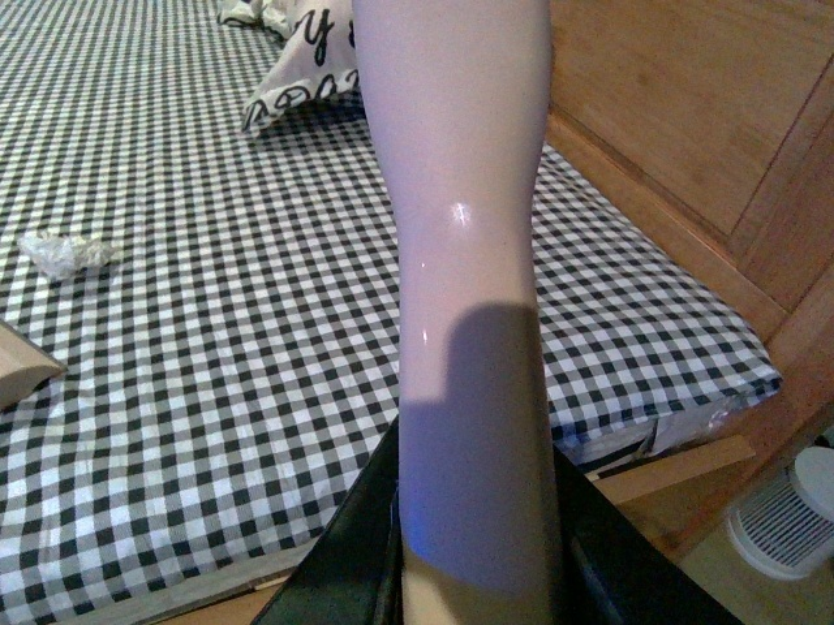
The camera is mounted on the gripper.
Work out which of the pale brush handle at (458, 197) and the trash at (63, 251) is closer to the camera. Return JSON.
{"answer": "pale brush handle"}
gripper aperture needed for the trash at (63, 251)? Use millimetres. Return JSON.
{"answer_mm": 38}
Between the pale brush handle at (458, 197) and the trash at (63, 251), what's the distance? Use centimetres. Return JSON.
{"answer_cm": 49.8}
